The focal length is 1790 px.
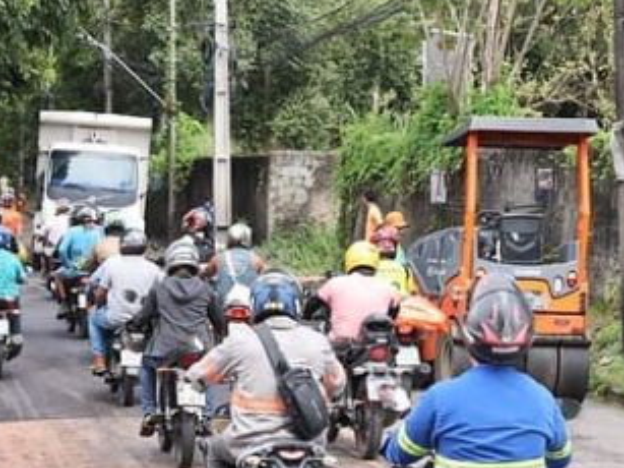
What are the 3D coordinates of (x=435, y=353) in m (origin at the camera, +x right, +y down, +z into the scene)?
(1.22, 1.17, 17.65)

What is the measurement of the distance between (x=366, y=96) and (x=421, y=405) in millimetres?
44071

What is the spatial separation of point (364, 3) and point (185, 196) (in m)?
7.97

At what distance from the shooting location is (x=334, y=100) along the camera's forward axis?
1950 inches

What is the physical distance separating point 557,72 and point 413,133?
839 centimetres

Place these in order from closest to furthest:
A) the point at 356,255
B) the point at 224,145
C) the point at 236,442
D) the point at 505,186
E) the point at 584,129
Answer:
1. the point at 236,442
2. the point at 356,255
3. the point at 584,129
4. the point at 505,186
5. the point at 224,145

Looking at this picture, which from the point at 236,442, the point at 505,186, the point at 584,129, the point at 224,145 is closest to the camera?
the point at 236,442

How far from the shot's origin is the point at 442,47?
32.1 meters

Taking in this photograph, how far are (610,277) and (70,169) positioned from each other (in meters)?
14.5

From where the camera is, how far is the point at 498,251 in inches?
699

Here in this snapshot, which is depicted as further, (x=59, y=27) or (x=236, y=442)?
(x=59, y=27)

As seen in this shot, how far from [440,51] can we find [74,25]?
336 inches

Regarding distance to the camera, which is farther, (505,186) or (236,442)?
(505,186)

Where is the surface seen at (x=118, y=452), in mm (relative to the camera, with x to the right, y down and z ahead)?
(-1533, 1737, 14087)

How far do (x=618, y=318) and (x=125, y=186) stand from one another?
15.1m

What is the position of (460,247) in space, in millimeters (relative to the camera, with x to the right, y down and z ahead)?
(1468, 136, 17924)

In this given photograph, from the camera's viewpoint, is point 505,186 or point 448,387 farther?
point 505,186

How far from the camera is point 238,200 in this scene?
4503cm

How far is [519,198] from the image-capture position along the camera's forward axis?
25.4 m

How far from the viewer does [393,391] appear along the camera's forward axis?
43.1ft

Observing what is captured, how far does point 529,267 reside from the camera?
17.6 meters

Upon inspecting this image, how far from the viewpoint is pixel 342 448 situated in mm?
14366

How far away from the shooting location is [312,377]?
8632 millimetres
